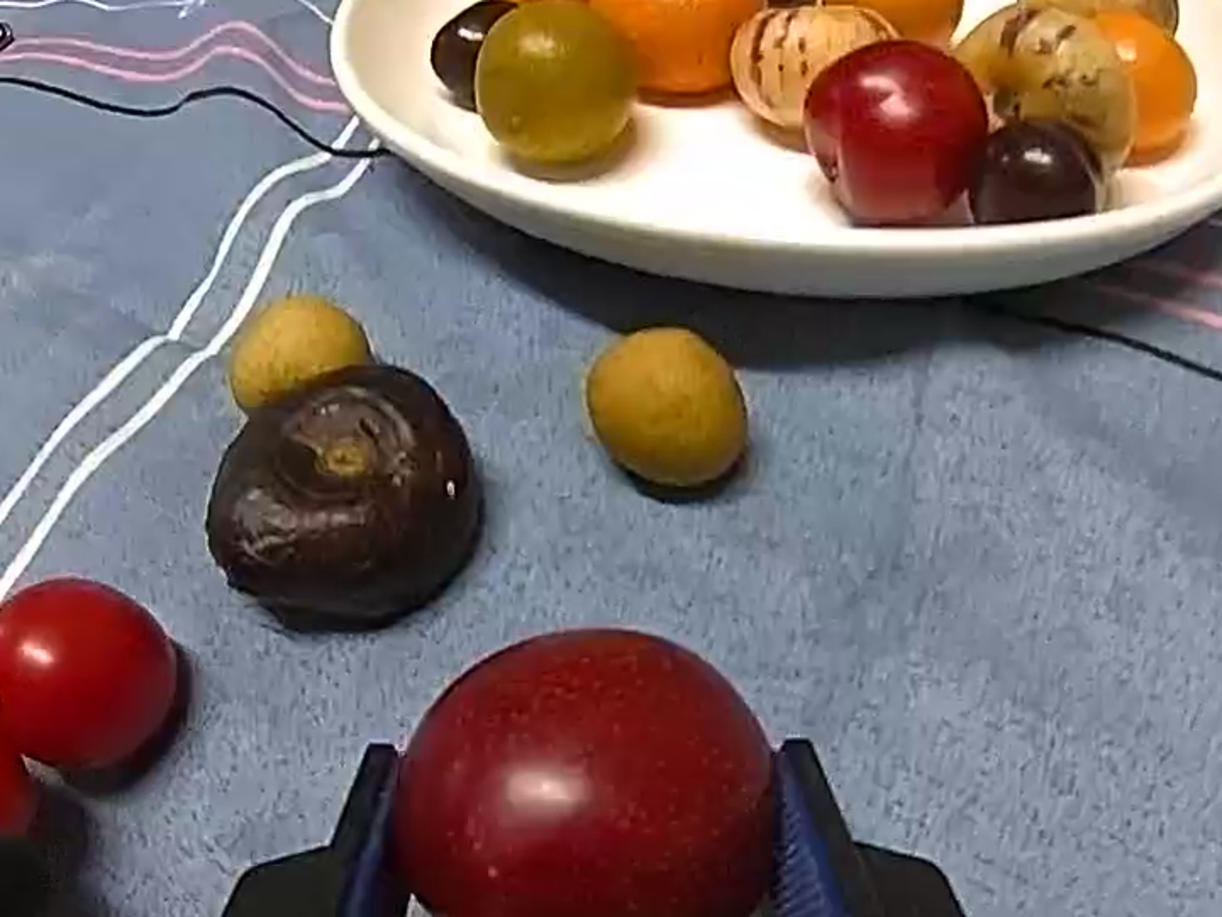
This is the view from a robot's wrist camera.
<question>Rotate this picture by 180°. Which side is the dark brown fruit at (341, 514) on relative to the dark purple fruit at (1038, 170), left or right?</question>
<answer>right</answer>
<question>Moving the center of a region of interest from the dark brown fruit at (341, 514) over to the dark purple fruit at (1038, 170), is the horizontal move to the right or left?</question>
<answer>right</answer>
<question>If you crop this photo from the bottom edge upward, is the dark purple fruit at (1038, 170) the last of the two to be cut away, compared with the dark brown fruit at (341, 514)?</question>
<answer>yes</answer>
